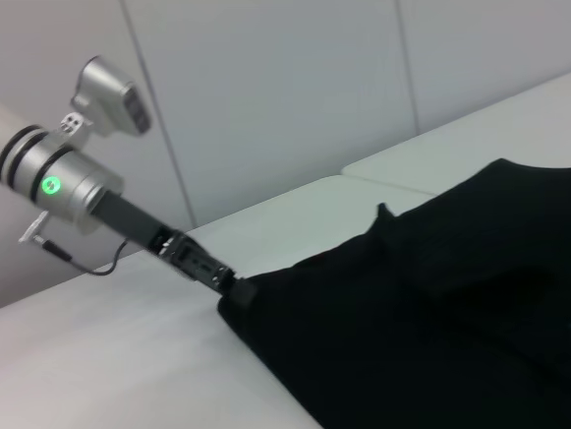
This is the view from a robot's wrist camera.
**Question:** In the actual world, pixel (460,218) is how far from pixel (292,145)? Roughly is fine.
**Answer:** roughly 0.36 metres

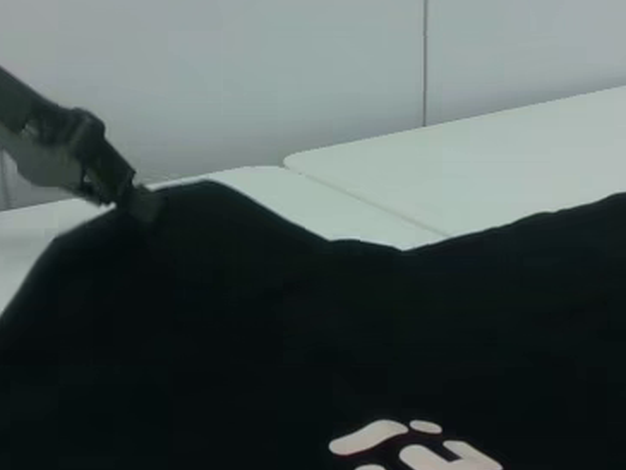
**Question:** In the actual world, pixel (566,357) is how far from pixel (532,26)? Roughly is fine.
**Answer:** roughly 0.59 metres

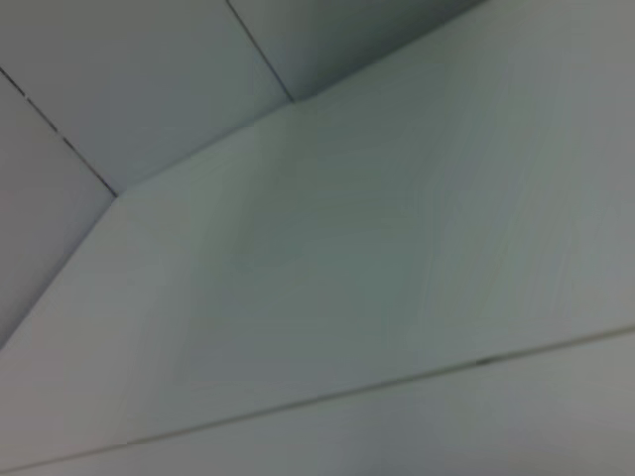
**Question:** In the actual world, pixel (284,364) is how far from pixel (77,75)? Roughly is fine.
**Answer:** roughly 0.73 metres

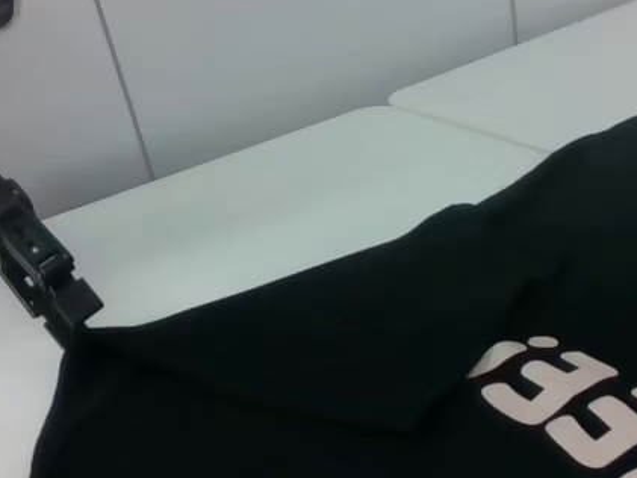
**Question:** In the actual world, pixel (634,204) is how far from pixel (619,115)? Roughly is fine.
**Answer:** roughly 0.16 metres

